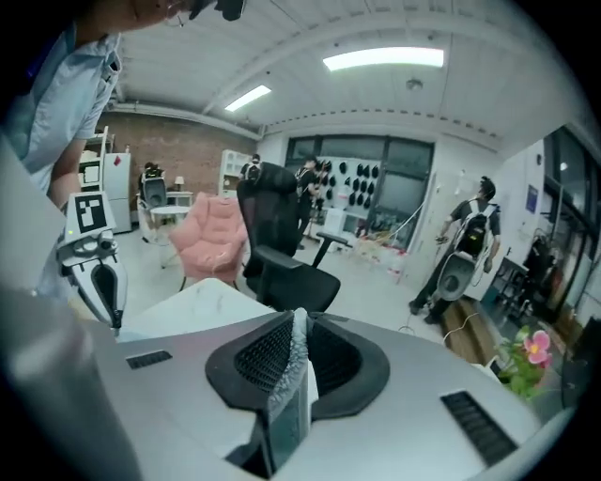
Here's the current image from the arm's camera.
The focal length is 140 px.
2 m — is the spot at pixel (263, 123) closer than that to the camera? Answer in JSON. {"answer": false}
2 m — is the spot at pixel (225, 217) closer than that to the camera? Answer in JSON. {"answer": true}
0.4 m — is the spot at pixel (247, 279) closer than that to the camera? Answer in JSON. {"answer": false}
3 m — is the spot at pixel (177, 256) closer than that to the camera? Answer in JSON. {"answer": true}
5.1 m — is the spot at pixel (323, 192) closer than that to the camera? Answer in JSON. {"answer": true}
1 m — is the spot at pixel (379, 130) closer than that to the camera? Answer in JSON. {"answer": false}
